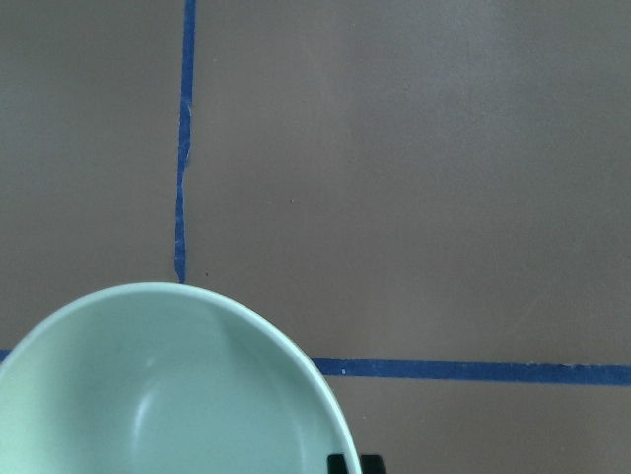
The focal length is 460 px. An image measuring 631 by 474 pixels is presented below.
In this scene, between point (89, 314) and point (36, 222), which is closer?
point (89, 314)

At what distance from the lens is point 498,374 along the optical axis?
0.802 feet

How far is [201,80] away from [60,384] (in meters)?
0.225

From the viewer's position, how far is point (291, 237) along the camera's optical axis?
11.42 inches

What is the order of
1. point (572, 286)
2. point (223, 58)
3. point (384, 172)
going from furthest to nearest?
point (223, 58)
point (384, 172)
point (572, 286)

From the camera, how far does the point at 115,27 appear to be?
0.357 meters

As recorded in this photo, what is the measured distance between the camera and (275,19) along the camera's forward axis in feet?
1.029

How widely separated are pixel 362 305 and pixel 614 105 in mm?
176

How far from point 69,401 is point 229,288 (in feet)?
0.426

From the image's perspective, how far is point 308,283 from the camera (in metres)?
0.283

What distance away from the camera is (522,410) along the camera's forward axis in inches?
9.41

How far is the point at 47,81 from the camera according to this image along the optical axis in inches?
14.64

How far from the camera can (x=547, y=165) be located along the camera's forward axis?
0.250 metres

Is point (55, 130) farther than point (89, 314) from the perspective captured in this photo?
Yes

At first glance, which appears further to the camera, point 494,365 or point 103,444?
point 494,365

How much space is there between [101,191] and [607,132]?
0.332 meters

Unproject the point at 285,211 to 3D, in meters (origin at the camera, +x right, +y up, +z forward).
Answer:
(-0.020, 0.015, 0.293)

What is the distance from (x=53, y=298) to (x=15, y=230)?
0.070m

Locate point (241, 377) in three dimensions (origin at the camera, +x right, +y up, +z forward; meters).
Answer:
(-0.031, -0.058, 0.187)

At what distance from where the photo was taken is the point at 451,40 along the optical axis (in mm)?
275

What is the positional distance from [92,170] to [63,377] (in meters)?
0.211

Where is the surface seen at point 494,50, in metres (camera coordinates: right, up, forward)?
(0.104, 0.108, 0.266)

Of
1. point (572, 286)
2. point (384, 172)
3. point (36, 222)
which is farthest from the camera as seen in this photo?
point (36, 222)
